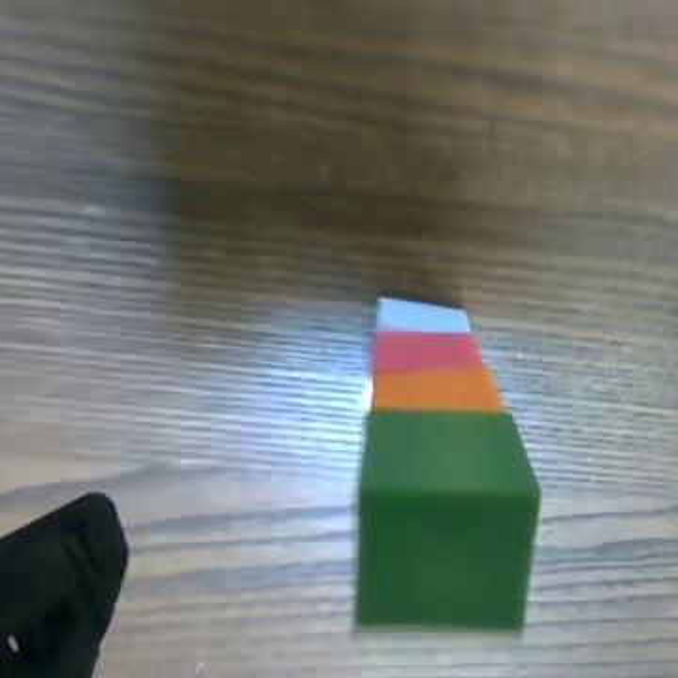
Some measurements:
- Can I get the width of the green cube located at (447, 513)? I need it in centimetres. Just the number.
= 2.4
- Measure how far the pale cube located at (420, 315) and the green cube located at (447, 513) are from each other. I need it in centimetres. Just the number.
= 9.4
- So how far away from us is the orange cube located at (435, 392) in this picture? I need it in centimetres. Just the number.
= 12.0
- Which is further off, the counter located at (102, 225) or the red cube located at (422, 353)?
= counter
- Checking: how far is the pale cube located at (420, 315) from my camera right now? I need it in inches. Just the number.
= 6.8
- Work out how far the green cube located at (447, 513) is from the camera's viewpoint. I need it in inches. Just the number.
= 3.3
